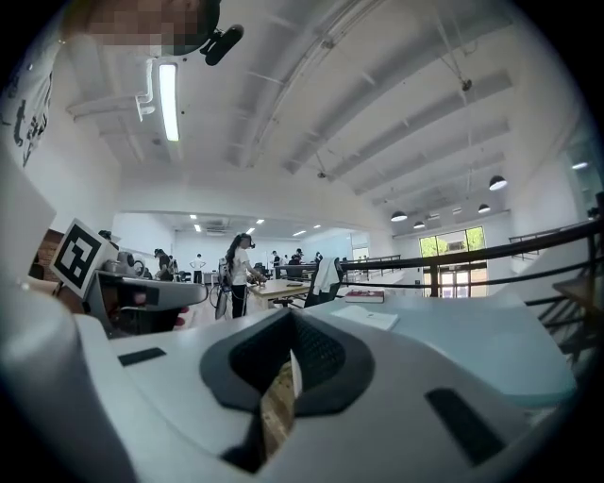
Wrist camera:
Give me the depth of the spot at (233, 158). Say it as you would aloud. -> two hundred ninety centimetres
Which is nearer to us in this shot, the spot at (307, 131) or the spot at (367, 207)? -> the spot at (307, 131)
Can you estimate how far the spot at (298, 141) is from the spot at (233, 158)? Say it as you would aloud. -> one hundred fifty-five centimetres
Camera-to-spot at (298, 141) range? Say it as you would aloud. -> two hundred eighty-three centimetres
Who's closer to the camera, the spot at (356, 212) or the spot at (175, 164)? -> the spot at (175, 164)
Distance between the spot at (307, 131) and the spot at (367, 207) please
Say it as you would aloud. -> four hundred thirteen centimetres
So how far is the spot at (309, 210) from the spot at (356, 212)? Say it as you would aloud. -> two hundred twenty centimetres
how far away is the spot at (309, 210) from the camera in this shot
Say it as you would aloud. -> three hundred ninety-seven centimetres
